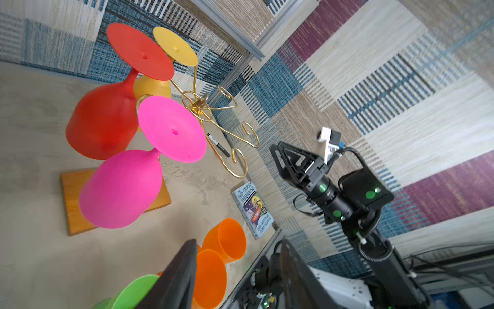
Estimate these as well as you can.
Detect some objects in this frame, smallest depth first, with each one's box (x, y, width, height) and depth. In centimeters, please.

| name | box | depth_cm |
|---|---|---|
| wooden board | [61, 169, 110, 67] | 35.9 |
| orange cup | [202, 218, 44, 46] | 43.7 |
| book | [232, 181, 42, 58] | 72.1 |

